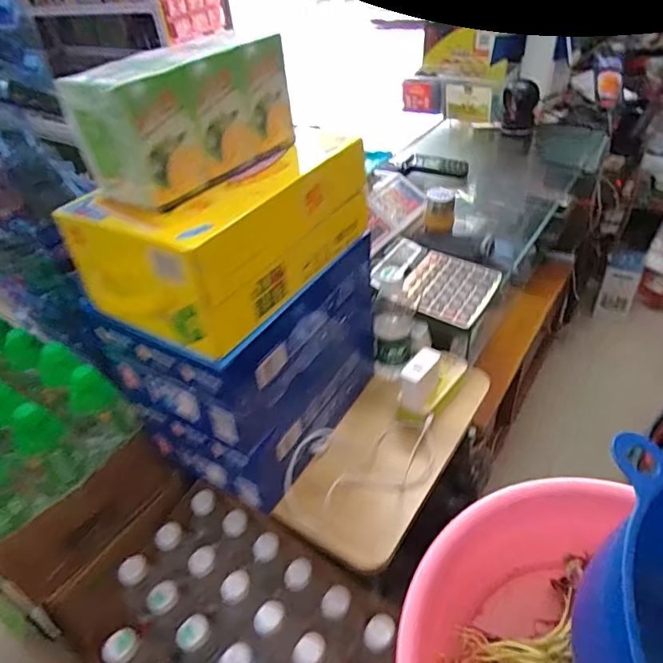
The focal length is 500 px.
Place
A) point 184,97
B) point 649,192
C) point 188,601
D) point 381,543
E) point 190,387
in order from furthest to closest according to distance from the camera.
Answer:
point 649,192 → point 188,601 → point 381,543 → point 190,387 → point 184,97

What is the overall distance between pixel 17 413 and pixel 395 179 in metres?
0.759

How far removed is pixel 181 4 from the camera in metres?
1.649

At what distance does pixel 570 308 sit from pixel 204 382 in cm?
167.6

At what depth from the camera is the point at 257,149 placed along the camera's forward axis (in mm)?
496

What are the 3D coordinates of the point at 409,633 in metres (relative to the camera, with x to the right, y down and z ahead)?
(0.060, 0.232, 0.381)

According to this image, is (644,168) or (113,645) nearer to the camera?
(113,645)

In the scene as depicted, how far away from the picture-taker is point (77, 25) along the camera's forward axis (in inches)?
80.57

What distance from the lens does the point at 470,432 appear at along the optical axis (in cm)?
102.2

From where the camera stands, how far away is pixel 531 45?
1313 mm

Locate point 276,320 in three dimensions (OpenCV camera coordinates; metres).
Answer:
(-0.056, -0.011, 0.506)

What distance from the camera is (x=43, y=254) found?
2.103 ft

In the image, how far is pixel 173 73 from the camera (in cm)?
39.5

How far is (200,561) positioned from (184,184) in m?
0.502

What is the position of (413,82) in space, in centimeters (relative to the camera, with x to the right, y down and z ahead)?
(23.4, -71.1, 141.9)

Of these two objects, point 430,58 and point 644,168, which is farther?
point 644,168

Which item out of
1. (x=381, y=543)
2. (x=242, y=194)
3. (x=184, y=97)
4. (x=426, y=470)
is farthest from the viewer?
(x=426, y=470)

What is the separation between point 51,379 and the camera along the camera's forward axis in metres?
0.655

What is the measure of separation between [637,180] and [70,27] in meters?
2.328

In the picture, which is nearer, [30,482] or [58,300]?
[30,482]

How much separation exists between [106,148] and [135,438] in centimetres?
40.5

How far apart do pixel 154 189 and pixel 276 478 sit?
0.358 meters

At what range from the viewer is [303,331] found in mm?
553
